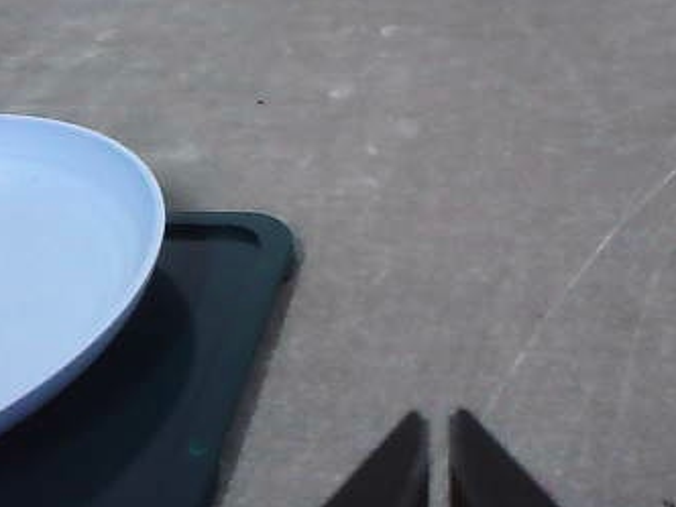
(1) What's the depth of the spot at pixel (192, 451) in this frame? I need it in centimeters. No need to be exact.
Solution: ~27 cm
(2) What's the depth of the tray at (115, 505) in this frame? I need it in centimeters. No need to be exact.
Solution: ~26 cm
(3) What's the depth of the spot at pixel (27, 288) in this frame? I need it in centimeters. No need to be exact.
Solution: ~34 cm
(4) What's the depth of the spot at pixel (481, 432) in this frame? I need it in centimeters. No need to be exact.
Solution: ~11 cm
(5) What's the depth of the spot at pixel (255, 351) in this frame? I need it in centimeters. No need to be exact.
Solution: ~31 cm
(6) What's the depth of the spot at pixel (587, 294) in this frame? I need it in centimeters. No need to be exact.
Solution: ~32 cm
